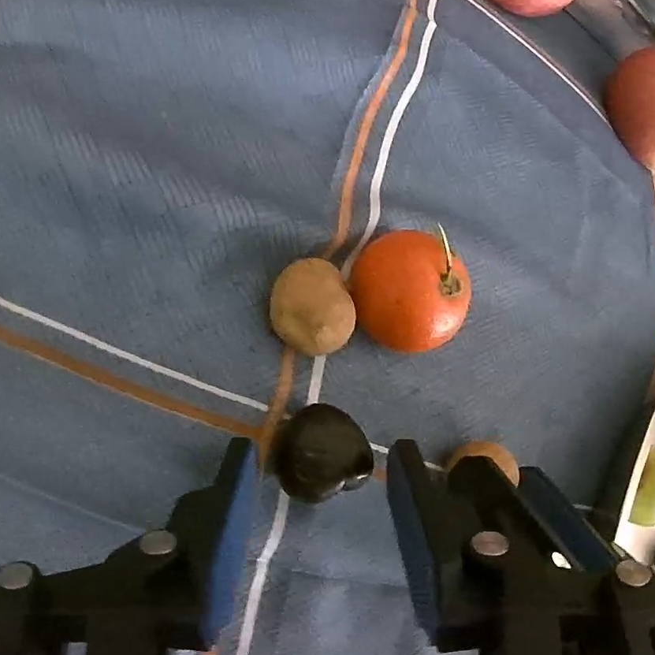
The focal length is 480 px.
- For a two-finger grasp, how wide is the small kiwi? Measure in cm. Tell me briefly.
- About 2cm across.
- From the camera, how far is the blue tablecloth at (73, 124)? Measure in cm. Tell me briefly.
- Around 12cm.
- Distance of the dark plum from the lens? Measure in cm. Answer in a sentence.
- The camera is 12cm from the dark plum.
- Let me know the depth of the small kiwi. Measure in cm. Answer in a sentence.
- Its depth is about 12cm.
